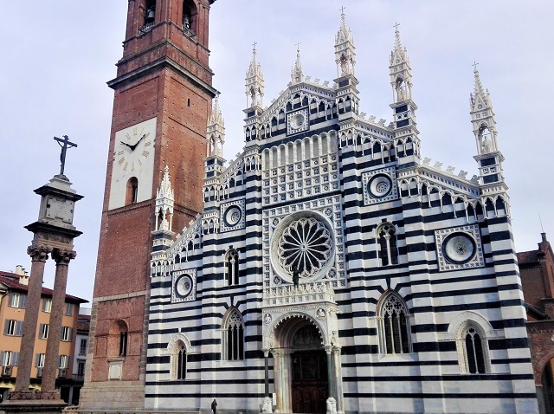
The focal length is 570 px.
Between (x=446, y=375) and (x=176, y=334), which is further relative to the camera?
(x=176, y=334)

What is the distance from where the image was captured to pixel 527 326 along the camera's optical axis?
87.2 ft

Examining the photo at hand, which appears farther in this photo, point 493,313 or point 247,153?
point 247,153

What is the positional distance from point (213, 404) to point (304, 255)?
9.67 m

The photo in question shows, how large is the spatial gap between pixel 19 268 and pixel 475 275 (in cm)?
4820

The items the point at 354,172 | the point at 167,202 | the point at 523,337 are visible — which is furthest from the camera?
the point at 167,202

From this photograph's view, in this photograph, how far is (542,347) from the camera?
26.2 metres

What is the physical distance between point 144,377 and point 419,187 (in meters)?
20.8

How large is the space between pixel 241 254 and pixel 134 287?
8.93 m

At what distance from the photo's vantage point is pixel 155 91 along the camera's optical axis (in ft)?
141

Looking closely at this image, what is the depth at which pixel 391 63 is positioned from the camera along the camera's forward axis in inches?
1308

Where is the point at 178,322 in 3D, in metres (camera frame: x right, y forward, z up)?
(-6.24, 36.42, -7.32)

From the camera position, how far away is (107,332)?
129 feet

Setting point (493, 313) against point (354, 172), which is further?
point (354, 172)

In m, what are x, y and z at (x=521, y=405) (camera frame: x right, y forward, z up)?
(10.60, 25.64, -8.61)

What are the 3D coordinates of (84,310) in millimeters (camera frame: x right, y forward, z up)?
(-20696, 61261, -11109)

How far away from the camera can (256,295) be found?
111 feet

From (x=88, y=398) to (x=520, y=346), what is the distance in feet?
89.7

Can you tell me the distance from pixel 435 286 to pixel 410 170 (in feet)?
20.3

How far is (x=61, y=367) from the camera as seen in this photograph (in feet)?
168

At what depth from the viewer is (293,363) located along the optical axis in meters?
32.2

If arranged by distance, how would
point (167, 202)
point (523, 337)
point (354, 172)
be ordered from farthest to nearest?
point (167, 202) > point (354, 172) > point (523, 337)

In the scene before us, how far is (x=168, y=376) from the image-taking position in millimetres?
35694
